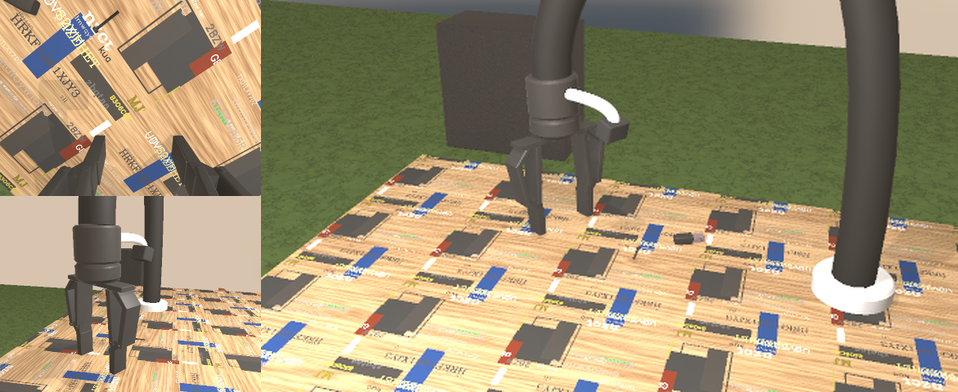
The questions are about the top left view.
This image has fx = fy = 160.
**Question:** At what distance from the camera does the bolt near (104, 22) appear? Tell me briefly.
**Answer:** The bolt near (104, 22) has a depth from the camera of 14 cm.

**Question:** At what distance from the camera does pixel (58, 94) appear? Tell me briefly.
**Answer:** Pixel (58, 94) has a depth from the camera of 16 cm.

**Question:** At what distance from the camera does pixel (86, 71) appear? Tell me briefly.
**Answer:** Pixel (86, 71) has a depth from the camera of 15 cm.

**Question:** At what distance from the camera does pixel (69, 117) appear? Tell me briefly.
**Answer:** Pixel (69, 117) has a depth from the camera of 16 cm.

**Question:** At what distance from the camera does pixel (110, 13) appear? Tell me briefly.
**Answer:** Pixel (110, 13) has a depth from the camera of 14 cm.

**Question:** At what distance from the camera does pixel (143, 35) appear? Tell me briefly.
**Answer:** Pixel (143, 35) has a depth from the camera of 14 cm.

